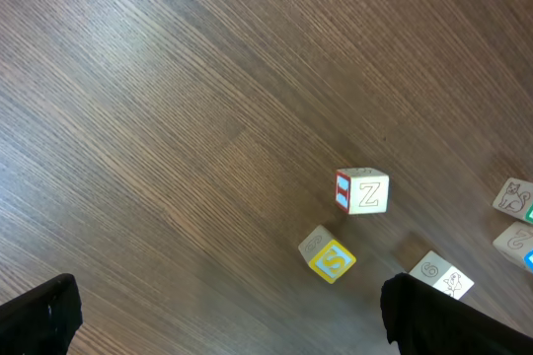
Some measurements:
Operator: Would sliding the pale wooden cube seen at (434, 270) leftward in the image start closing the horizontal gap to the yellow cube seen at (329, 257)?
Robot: yes
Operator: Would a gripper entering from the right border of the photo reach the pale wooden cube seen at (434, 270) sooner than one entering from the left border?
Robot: yes
